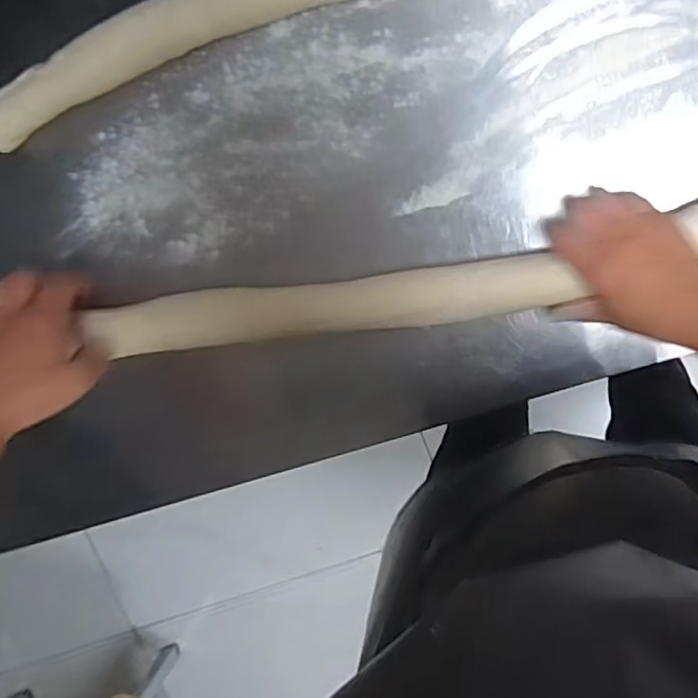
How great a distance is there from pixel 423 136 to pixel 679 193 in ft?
0.72

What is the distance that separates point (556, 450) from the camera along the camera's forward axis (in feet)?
2.34

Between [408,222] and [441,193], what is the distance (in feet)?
0.12

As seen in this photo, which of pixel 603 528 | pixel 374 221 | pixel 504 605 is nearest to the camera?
pixel 504 605

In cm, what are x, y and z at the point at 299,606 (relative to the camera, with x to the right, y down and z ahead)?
(-9.1, 62.1, 180.5)

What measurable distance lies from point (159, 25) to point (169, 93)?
2.63 inches

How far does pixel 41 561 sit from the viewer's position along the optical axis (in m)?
1.87

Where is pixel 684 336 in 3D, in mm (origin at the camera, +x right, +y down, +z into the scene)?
(239, -9, 423)

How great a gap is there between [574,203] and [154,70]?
0.36m

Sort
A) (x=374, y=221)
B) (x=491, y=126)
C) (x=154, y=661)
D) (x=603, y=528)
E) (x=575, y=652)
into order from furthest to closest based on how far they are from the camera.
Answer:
(x=154, y=661)
(x=374, y=221)
(x=491, y=126)
(x=603, y=528)
(x=575, y=652)

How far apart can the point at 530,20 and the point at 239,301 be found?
0.33 meters

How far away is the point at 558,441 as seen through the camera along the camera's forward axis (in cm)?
71.4

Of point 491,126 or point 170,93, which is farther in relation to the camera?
point 170,93

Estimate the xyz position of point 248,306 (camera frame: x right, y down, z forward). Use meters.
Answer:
(-0.075, -0.042, 0.562)

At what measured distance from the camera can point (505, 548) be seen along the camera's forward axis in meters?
0.48

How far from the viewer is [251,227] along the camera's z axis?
22.82 inches

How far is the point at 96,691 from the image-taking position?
189.5 centimetres

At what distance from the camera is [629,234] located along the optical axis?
44.1cm

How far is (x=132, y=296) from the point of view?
0.61m

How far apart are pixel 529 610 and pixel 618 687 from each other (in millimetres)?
64

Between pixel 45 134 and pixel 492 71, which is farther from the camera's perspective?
pixel 45 134

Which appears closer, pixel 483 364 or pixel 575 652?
pixel 575 652

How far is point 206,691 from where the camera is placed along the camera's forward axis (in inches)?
68.57
